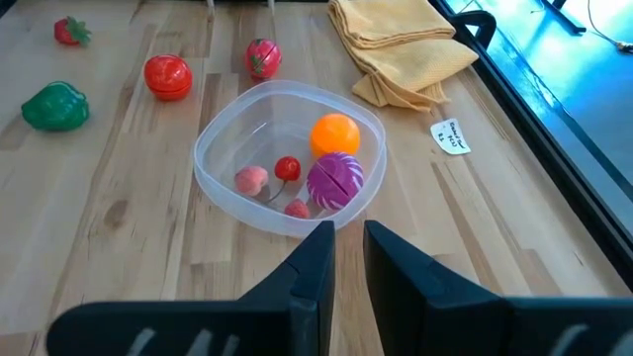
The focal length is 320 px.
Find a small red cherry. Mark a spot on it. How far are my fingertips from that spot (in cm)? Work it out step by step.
Where the fingertips would meet: pixel (353, 235), depth ≈ 10.9 cm
Small red cherry: pixel (289, 166), depth ≈ 32.4 cm
Forward = object depth - fingertip depth = 32.4 - 10.9 = 21.5 cm
Right of the fingertips ≈ -4.4 cm
Down from the fingertips ≈ -3.3 cm
Straight-line distance = √(forward² + right² + down²) = √(21.5² + (-4.4)² + (-3.3)²) = 22.2 cm
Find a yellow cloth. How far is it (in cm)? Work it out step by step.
Location: (397, 34)
Edge pixels: (351, 55), (476, 55)
Size in pixels = 476 - 351 = 125 px
True size ≈ 19.6 cm
Depth = focal length · true size / size in pixels = 320 · 19.6 / 125 = 50.2 cm
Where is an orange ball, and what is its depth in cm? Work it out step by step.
Location: (334, 134)
Edge pixels: (309, 137), (359, 132)
Size in pixels = √((359 - 309)² + (137 - 132)²) = 50 px
True size ≈ 5.4 cm
Depth = focal length · true size / size in pixels = 320 · 5.4 / 50 = 34.6 cm
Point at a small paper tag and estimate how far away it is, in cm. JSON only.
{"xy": [447, 134], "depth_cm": 41.2}
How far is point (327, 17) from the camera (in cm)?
58.3
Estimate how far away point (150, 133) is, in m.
0.37
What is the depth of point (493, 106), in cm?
45.8
